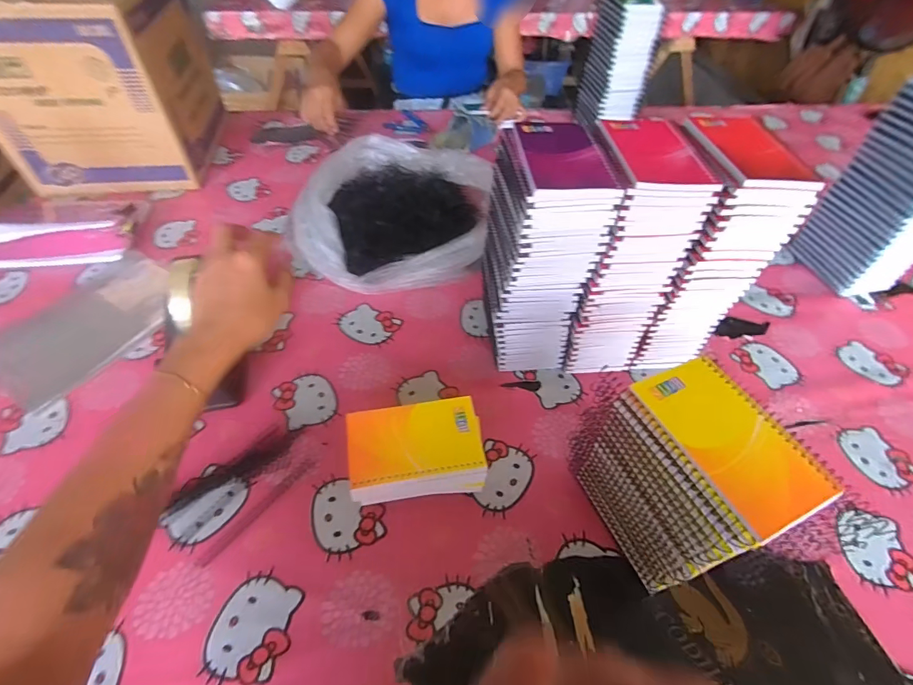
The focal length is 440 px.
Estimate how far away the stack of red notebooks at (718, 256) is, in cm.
54.7
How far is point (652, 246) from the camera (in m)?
0.491
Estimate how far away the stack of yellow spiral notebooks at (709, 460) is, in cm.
40.0
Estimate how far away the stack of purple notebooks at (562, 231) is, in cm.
52.5
